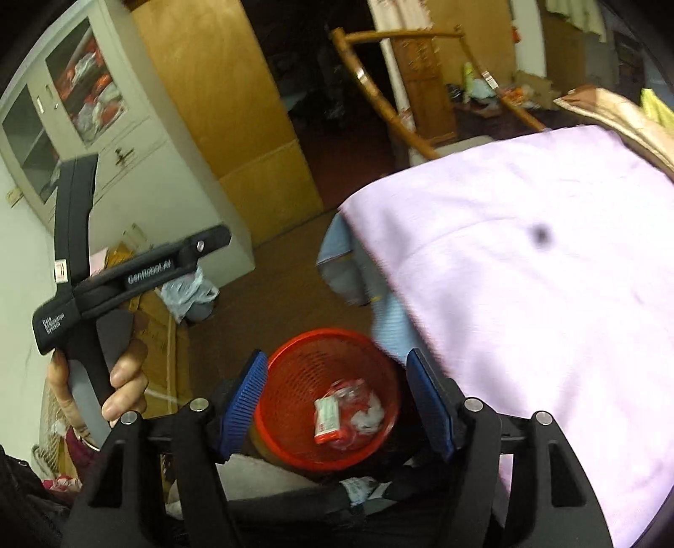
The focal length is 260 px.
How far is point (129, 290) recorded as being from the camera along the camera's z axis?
12.2 centimetres

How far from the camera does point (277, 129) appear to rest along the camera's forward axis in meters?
1.110

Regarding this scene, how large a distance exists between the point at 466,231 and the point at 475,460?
0.505ft

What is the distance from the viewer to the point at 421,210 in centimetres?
18.9

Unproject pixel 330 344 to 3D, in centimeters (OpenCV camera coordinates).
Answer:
(-1.2, 9.0, 40.6)

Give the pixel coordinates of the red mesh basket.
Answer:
(295, 370)

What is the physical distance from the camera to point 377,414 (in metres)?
0.418

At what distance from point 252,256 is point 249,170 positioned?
0.458m

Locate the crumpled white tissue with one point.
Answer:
(370, 417)

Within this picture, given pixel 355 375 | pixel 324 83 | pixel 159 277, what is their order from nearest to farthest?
pixel 159 277 < pixel 355 375 < pixel 324 83

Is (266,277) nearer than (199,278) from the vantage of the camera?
No

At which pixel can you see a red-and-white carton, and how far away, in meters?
(327, 421), 0.414 meters

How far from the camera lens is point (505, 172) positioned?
193 mm

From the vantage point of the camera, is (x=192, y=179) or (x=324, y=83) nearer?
(x=192, y=179)

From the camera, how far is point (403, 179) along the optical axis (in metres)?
0.222

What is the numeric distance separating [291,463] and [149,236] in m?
1.104

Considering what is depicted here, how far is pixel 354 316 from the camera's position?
3.227 feet

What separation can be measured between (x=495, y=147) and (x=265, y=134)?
3.943 ft

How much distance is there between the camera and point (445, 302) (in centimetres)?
14.3

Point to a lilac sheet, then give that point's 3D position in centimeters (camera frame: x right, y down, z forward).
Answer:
[526,295], at (11.3, 0.5, 12.6)

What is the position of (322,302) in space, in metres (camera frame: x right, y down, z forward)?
(-0.067, 0.064, 1.062)
